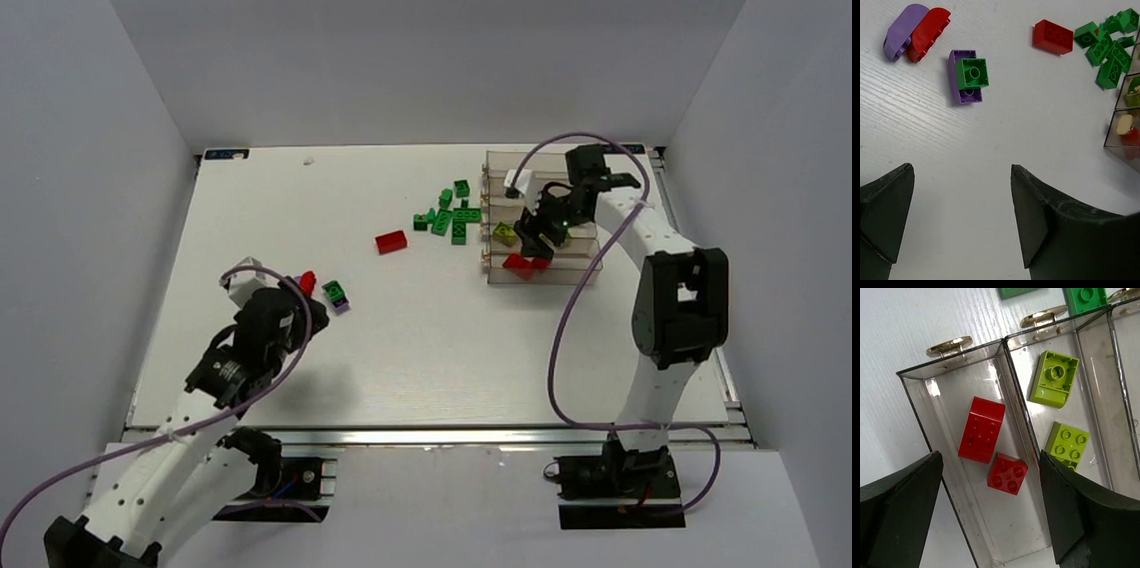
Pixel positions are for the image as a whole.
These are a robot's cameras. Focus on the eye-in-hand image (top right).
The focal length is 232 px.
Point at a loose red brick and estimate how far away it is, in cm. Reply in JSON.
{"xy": [1053, 36], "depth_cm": 34.3}
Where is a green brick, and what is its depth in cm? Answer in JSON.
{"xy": [973, 73], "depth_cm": 26.9}
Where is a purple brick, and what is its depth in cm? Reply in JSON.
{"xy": [969, 96], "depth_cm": 28.6}
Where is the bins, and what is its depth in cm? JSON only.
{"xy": [1139, 163], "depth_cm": 44.7}
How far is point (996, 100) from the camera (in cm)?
32.4
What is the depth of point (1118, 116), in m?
0.435
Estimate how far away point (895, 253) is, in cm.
11.5
